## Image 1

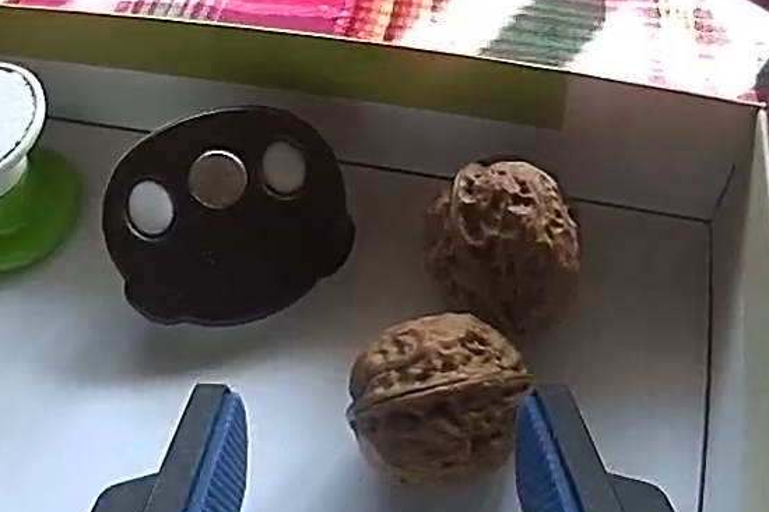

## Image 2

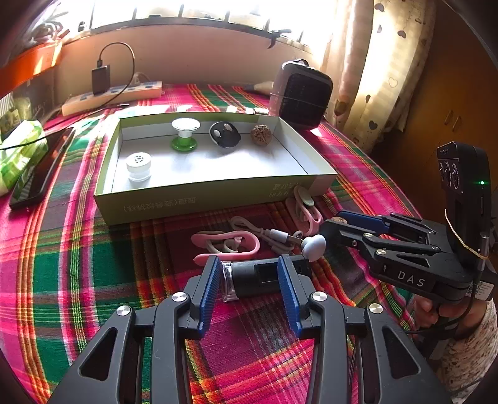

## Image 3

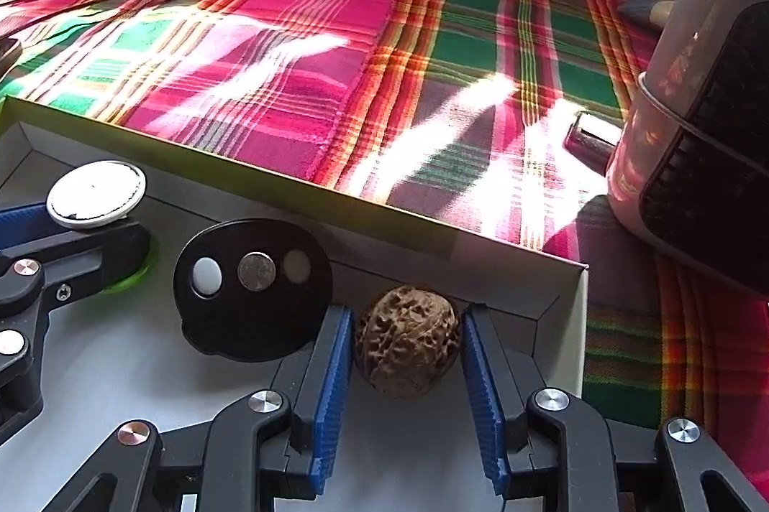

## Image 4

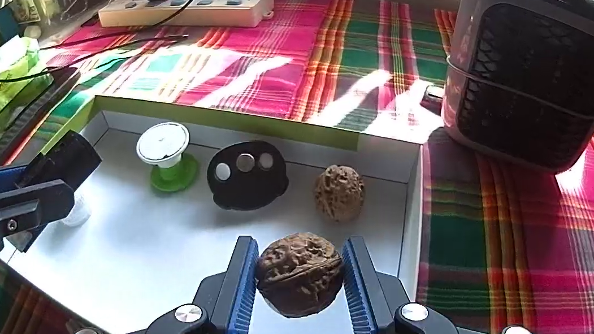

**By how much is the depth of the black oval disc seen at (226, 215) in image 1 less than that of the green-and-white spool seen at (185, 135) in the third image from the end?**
2.0 inches

